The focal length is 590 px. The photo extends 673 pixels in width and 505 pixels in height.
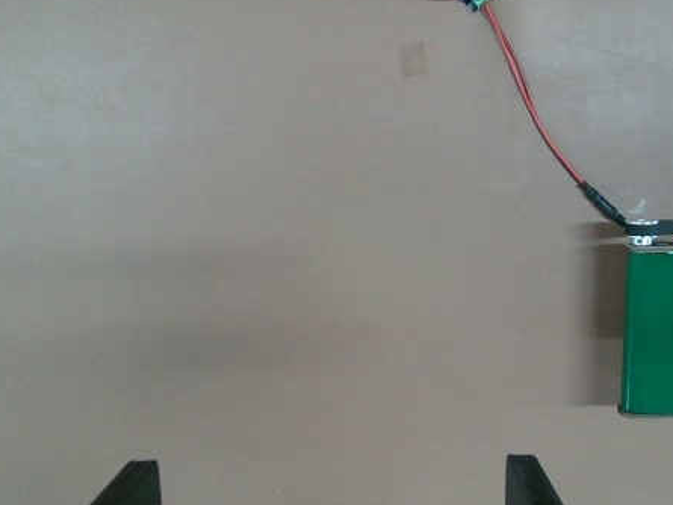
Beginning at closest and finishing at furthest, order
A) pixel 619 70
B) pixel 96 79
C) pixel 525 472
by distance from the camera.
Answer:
pixel 525 472, pixel 619 70, pixel 96 79

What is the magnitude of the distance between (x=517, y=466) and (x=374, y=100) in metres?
0.46

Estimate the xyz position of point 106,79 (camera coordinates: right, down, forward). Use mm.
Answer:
(-225, -170, 588)

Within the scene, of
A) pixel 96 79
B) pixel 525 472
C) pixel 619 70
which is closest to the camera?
pixel 525 472

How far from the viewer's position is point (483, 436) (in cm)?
60.3

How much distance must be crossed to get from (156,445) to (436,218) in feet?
1.28

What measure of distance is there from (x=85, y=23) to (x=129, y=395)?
0.38 m

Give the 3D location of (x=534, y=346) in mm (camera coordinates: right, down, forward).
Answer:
(201, 96, 581)

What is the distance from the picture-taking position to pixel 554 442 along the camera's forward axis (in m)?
0.59

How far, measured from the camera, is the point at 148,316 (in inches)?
24.61

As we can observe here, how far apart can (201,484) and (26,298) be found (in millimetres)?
274

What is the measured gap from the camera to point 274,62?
1.855ft

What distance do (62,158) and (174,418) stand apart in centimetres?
29.4

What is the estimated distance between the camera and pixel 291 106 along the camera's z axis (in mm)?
571

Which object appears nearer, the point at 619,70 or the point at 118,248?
the point at 619,70

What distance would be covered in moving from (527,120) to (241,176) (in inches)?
11.12

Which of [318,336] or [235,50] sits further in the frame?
[318,336]

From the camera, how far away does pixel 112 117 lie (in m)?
0.59

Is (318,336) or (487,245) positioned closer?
(487,245)

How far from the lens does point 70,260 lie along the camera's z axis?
62.5cm

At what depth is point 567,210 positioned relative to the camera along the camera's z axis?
0.55 m

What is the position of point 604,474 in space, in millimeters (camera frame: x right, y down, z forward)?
(280, 232, 594)

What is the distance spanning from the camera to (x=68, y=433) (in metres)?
0.66
